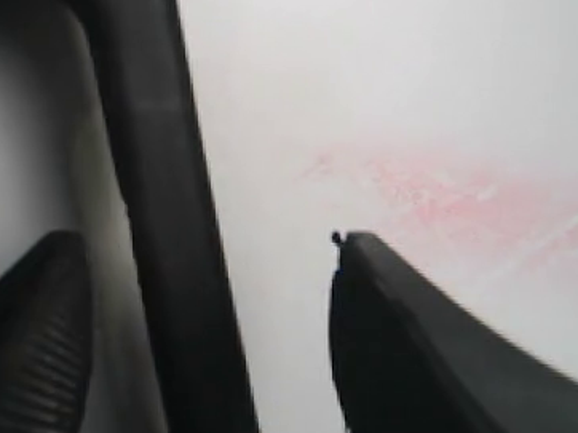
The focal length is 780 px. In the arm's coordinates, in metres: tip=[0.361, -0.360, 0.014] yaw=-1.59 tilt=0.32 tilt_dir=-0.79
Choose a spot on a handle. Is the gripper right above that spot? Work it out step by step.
Handle: at (171, 174)
Where the gripper would land: (210, 324)
Error right in the image ≈ -0.006 m
Error up in the image ≈ 0.024 m
Image right, in the arm's axes = (cos(yaw), sin(yaw)) = (cos(-1.59), sin(-1.59)) = (-0.019, -1.000)
Image up, in the arm's axes = (-sin(yaw), cos(yaw)) = (1.000, -0.019)
Move = error right × image right + error up × image up = -0.006 × (-0.019, -1.000) + 0.024 × (1.000, -0.019) = (0.024, 0.006) m
Target = tip + move = (0.361, -0.360) + (0.024, 0.006) = (0.385, -0.354) m
Distance to move = √(0.024² + 0.006²) = 0.025 m
Lined up (within 0.02 m)? 0.025 ≥ 0.02, so no
